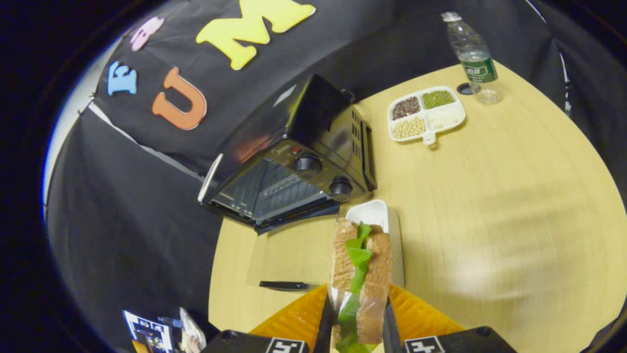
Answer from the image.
1. Depth to the surface at (320,119), please. Use inches. Tell me briefly.
Looks like 12.1 inches.
2. Depth to the surface at (176,240), please. Use inches. Tell me briefly.
Looks like 38.1 inches.
3. Depth to the surface at (450,72), please. Use inches. Tell me briefly.
Looks like 14.7 inches.
